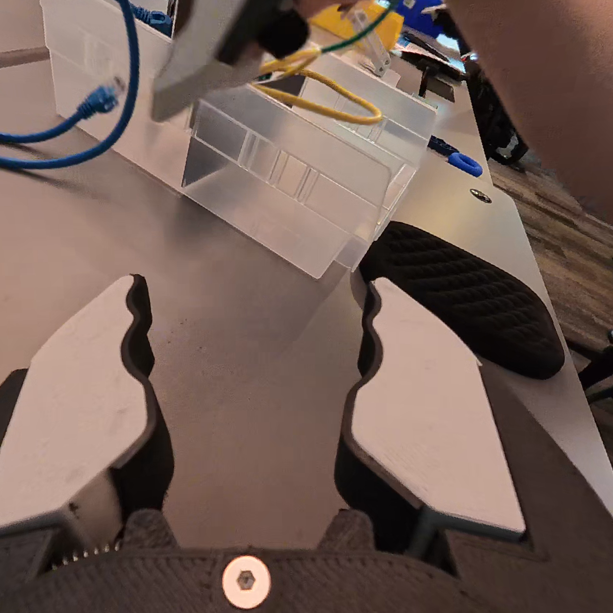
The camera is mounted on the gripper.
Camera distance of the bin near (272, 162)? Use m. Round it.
0.26 m
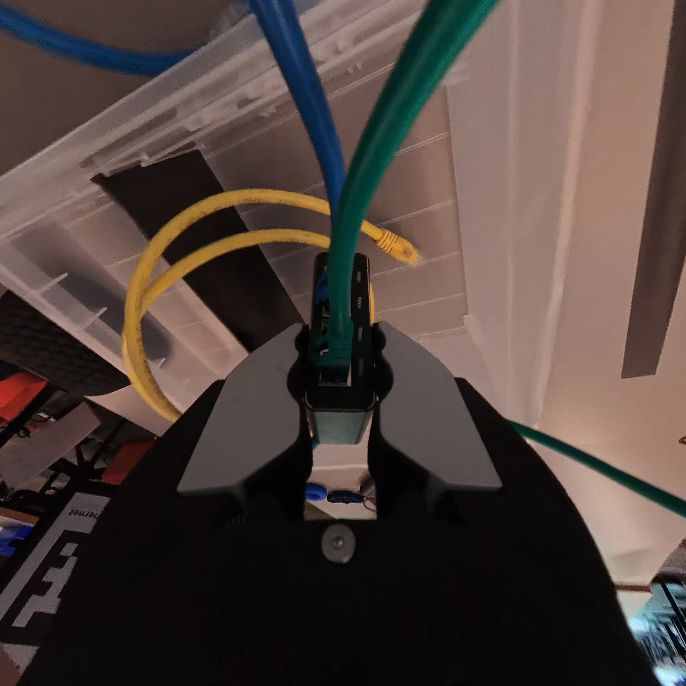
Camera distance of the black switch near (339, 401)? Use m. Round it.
0.10 m
